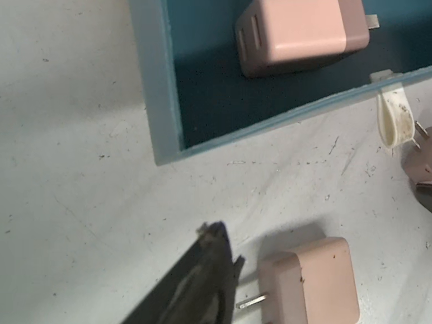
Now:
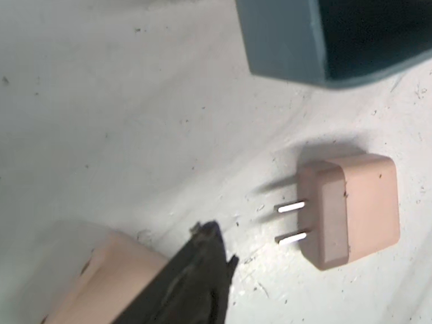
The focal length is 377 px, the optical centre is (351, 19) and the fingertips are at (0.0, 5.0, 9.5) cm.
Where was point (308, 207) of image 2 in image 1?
[269, 300]
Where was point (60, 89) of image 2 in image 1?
[31, 222]
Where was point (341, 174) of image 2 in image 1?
[296, 260]
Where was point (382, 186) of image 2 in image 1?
[337, 266]
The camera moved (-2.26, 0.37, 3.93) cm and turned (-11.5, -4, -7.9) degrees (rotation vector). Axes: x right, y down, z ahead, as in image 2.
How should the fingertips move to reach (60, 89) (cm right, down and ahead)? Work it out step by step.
Match in image 1: (31, 222)
Lens distortion: small, but non-square pixels can throw off triangulation
Estimated depth ≈ 14.7 cm
Right of the camera = (x - centre x) * depth / focal length = (60 - 351) * 14.7 / 377 = -11.3 cm
Down from the camera = (y - centre y) * depth / focal length = (89 - 19) * 14.7 / 377 = 2.7 cm
From the fingertips = (right, down, depth) - fingertips = (-11.3, 2.7, 14.7) - (0.0, 5.0, 9.5) = (-11.3, -2.3, 5.2) cm
Between the fingers? no
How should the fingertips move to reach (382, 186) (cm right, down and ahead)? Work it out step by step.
Match in image 1: (337, 266)
Lens distortion: small
Corrected for the turn = (337, 266) rotated by (11.5, 4, 7.9) degrees = (338, 167)
Parallax in x = 338 - 382 = -44 px
Pixels from centre = 338 - 351 = -13 px
Depth = (focal length * move right - pixels from centre * move ahead) / parallax = (377 * (-2.26) - (-13) * 3.93) / (-44) = (-852.02 - (-51.09)) / (-44) = -800.93 / (-44) = 18.2 cm
Right of the camera ≈ 1.5 cm
Down from the camera ≈ 7.5 cm
From the fingertips = (right, down, depth) - fingertips = (1.5, 7.5, 18.2) - (0.0, 5.0, 9.5) = (1.5, 2.5, 8.7) cm
Between the fingers? no
